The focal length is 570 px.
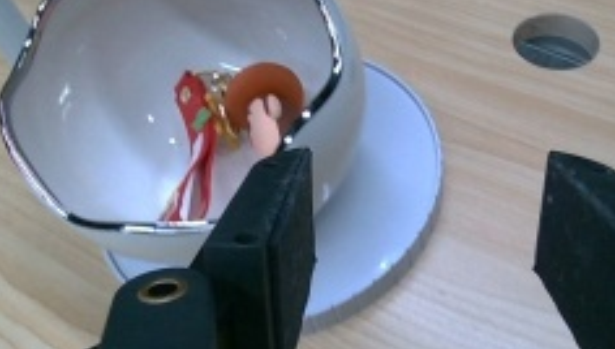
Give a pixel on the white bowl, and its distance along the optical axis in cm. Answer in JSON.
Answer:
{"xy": [178, 131], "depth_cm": 28.7}

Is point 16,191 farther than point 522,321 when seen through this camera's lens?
Yes

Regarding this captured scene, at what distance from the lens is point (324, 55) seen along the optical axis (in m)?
0.23

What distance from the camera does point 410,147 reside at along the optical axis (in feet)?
0.89

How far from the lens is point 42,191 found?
0.21m

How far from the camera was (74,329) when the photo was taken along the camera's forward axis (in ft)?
0.87

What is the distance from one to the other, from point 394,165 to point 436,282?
0.194ft

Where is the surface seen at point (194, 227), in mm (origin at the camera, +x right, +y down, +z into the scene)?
(-37, 18, 199)

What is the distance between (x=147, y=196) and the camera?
0.27 metres

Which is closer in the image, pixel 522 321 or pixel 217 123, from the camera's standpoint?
pixel 522 321

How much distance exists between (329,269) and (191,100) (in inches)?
4.13

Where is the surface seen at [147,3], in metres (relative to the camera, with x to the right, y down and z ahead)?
(-0.071, -0.077, 0.267)

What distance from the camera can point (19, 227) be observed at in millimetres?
305

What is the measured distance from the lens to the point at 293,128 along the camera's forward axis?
19.0cm

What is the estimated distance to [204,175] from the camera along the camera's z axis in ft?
0.82

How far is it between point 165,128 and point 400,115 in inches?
4.55

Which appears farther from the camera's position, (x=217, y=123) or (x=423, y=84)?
(x=423, y=84)
